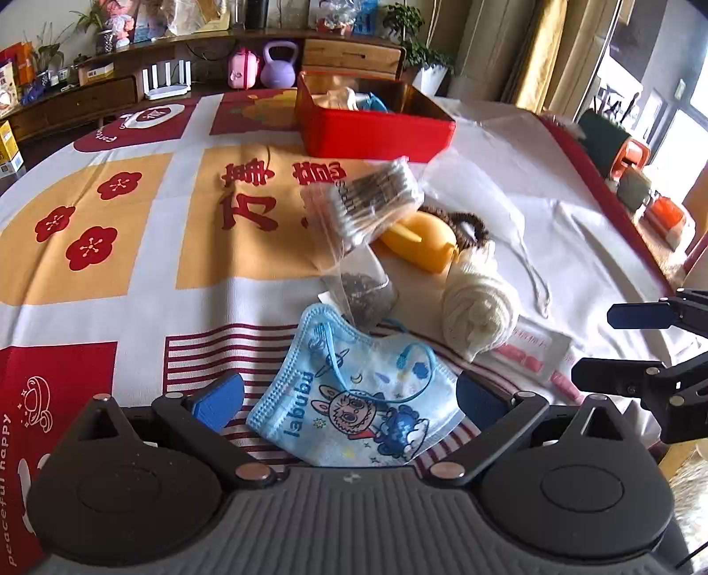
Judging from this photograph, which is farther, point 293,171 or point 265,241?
point 293,171

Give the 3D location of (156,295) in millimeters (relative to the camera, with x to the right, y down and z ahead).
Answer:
(-136, 1, 205)

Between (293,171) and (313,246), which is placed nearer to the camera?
(313,246)

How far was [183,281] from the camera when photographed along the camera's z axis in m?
0.216

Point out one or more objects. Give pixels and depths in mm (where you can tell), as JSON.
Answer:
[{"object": "rolled cream knitted cloth", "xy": [480, 308], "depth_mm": 187}, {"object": "red open box", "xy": [376, 128], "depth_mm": 339}, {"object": "brown fuzzy scrunchie", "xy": [465, 224]}, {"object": "cartoon rabbit", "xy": [354, 398], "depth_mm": 172}, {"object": "yellow rounded plastic toy", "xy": [421, 243], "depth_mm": 243}]

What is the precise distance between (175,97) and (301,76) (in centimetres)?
140.2

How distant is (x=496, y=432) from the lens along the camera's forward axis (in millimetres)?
72

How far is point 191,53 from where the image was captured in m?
1.295

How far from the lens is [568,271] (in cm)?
30.5

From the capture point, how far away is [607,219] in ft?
1.401

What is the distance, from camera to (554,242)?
335 millimetres

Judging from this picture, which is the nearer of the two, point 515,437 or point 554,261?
point 515,437

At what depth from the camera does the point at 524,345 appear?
205mm

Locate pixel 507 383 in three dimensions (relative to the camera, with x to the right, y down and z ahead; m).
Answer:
(0.100, 0.057, 0.188)

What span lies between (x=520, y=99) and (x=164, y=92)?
1.859m

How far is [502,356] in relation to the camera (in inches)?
7.99

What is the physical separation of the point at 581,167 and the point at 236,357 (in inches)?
25.10

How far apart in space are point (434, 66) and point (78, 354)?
190.9 cm
